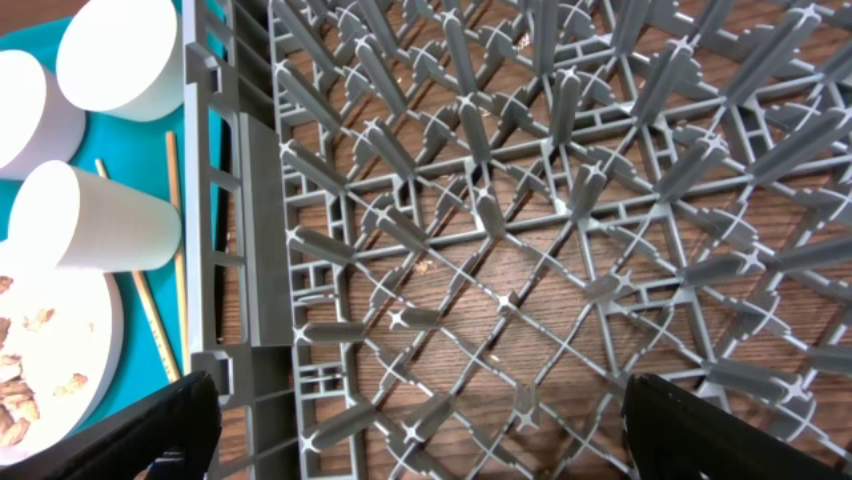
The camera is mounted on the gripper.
Input: For a grab at the centre of this view, which way should the robot correct to get the white plate near (75, 346), right or left?
Output: Left.
Input: If something struck the grey dish rack near (270, 192) on its right as seen in the photo, would the grey dish rack near (270, 192) move toward the edge or the middle of the frame?
Output: The edge.
